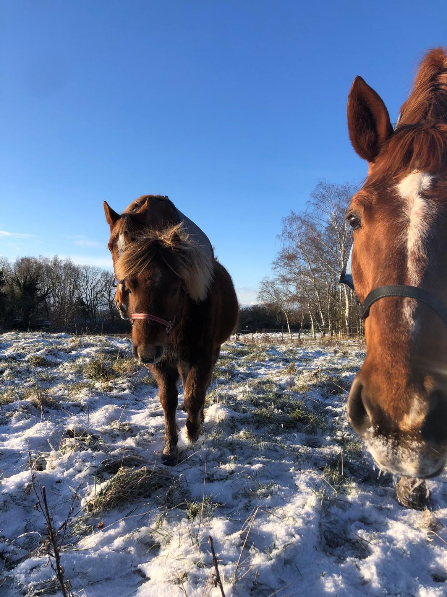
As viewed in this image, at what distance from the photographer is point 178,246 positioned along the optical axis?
282 cm

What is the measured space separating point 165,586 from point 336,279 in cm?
2137

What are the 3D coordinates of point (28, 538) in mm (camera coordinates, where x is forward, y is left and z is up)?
(1738, 1145, -1411)

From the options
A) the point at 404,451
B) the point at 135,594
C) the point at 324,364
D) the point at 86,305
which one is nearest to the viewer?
the point at 404,451

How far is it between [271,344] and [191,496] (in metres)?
9.95

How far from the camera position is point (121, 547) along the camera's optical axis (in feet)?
5.42

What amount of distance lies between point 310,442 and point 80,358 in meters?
5.01

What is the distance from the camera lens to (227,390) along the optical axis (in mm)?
4609

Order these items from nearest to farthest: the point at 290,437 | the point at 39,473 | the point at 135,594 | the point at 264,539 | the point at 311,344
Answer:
the point at 135,594 < the point at 264,539 < the point at 39,473 < the point at 290,437 < the point at 311,344

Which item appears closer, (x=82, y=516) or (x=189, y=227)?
(x=82, y=516)

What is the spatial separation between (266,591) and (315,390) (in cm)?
332

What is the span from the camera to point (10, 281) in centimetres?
3731

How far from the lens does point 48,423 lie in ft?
10.0

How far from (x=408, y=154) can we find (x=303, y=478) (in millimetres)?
2273

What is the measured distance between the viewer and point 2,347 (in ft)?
22.3

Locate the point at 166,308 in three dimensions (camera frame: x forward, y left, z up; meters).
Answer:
(2.62, 0.51, -0.09)

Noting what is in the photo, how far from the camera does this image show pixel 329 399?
421 centimetres

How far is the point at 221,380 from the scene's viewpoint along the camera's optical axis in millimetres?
5277

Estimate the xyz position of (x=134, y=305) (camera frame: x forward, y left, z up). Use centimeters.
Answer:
(262, 79, -6)

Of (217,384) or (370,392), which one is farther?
(217,384)

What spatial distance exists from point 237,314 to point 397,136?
3.73 metres

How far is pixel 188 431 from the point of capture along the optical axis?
9.64 feet

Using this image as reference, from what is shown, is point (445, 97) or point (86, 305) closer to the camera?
point (445, 97)
